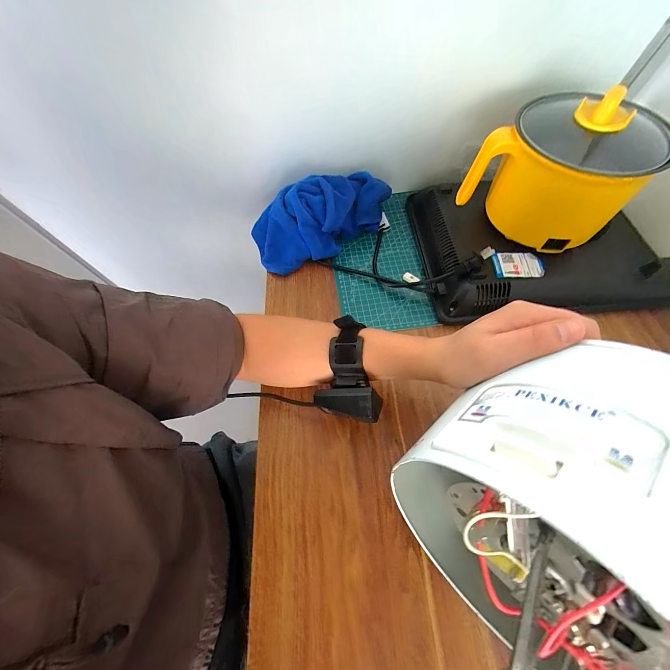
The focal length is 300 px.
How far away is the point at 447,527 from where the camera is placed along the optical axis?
0.290 meters

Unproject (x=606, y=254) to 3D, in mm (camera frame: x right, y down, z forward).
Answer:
(385, -114, 422)

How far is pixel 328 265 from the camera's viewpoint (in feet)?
1.594

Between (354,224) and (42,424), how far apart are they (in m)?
0.425

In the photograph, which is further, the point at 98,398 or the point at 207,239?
the point at 207,239

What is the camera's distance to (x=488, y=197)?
429mm

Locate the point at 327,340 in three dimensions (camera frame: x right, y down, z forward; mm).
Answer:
(-8, 6, 317)

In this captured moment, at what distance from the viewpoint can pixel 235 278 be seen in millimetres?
711

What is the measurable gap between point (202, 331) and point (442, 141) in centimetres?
47.6

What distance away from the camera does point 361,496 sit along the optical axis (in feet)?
1.075

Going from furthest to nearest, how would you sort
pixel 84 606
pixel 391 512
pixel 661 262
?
pixel 661 262
pixel 391 512
pixel 84 606

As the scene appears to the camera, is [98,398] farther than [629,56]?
No

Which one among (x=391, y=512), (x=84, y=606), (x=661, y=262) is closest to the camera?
(x=84, y=606)

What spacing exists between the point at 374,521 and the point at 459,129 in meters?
0.560

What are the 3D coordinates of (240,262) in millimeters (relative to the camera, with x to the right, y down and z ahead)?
(-214, -164, 672)

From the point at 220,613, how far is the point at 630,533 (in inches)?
16.67

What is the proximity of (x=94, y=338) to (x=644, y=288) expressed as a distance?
64.7 cm

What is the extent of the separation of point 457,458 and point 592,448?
62 millimetres

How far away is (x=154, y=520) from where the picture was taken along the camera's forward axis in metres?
0.264

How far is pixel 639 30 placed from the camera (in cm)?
38.3

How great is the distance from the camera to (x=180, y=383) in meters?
0.273

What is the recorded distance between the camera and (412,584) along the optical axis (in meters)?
0.291

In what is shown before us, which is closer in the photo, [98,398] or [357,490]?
[98,398]
